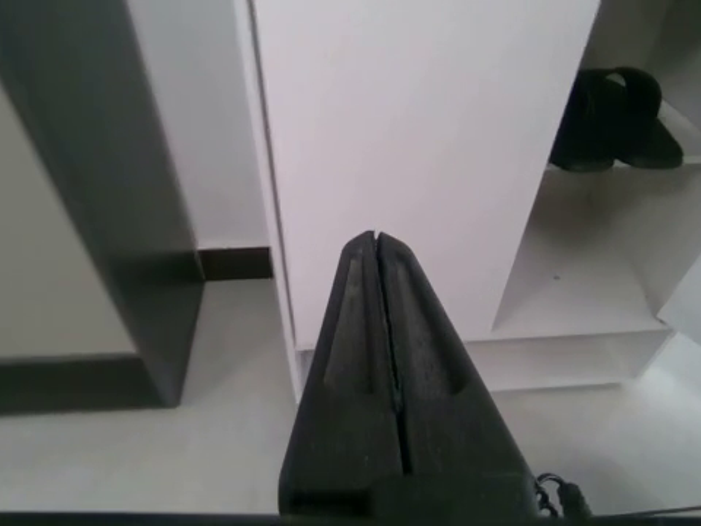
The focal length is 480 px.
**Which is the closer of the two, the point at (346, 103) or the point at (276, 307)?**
The point at (346, 103).

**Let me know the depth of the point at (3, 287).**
527 mm.

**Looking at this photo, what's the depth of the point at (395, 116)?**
422 mm.

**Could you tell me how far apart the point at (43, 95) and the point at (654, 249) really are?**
775 mm.

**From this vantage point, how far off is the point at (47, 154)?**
427 mm.

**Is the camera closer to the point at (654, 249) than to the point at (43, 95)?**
No.

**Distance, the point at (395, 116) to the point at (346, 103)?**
44 mm.

